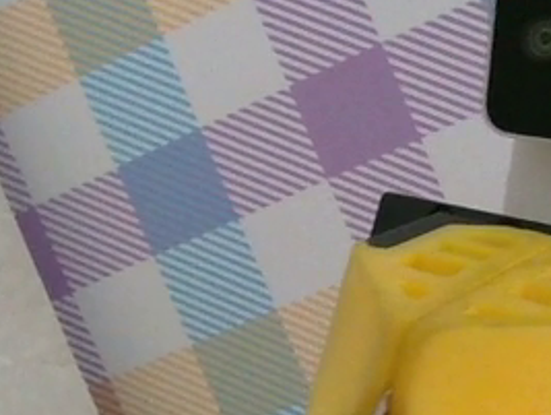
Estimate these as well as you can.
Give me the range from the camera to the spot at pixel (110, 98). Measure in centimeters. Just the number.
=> 77.0
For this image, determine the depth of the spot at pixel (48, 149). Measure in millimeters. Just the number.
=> 781
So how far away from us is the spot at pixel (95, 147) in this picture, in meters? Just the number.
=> 0.772
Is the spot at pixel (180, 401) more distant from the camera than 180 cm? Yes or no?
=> No
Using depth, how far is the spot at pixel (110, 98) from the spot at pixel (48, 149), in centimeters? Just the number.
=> 7.7
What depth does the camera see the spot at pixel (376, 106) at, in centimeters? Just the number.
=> 72.0
